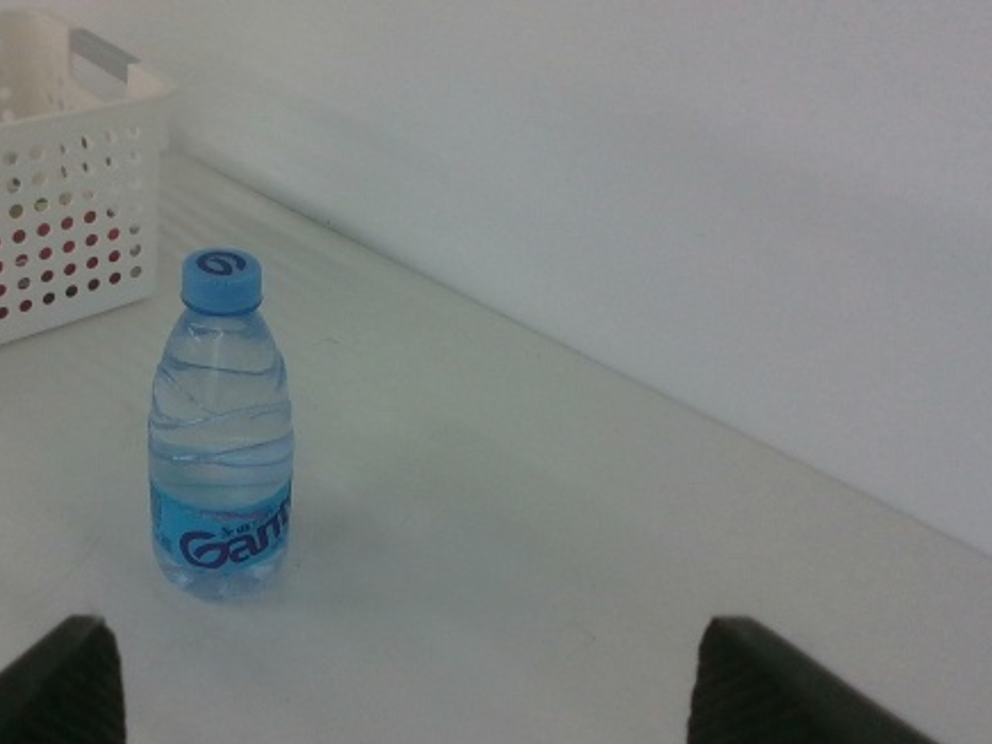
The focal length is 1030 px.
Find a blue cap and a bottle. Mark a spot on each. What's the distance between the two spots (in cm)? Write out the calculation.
Blue cap: pixel (219, 269), depth ≈ 40.7 cm
Bottle: pixel (219, 428), depth ≈ 42.6 cm
Gap across the image ≈ 6.3 cm
Depth gap = 42.6 − 40.7 = 1.9 cm
Straight-line distance = √(gap across the image² + depth gap²) = √(6.3² + 1.9²) = 6.6 cm
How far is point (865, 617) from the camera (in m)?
0.52
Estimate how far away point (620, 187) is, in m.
0.63
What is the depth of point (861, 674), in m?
0.49
